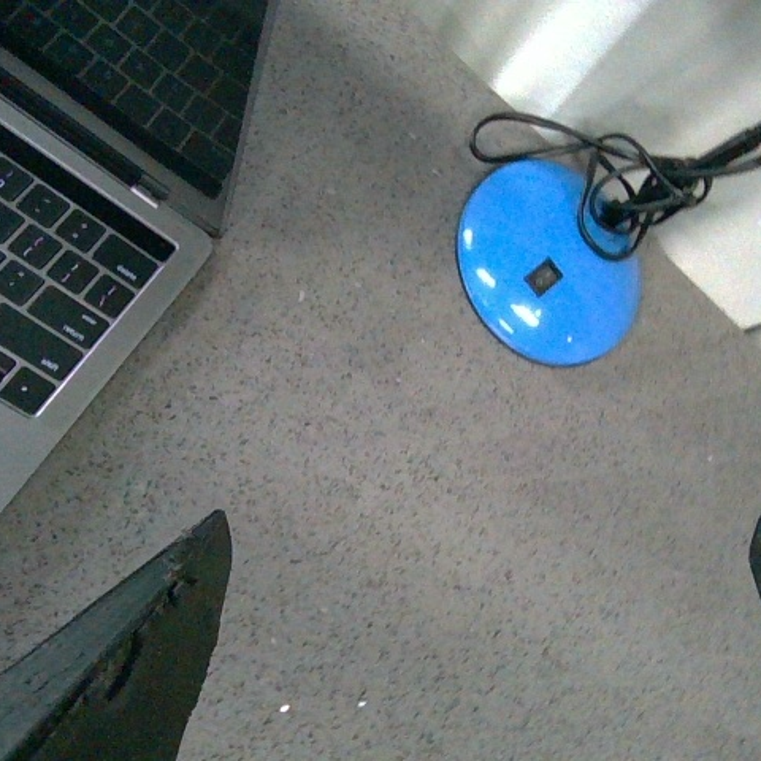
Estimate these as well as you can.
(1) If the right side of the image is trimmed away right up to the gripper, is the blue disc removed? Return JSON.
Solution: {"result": "yes"}
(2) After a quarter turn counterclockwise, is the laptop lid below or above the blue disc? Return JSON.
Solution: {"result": "below"}
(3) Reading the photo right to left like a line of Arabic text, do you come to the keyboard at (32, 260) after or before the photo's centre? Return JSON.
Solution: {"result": "after"}
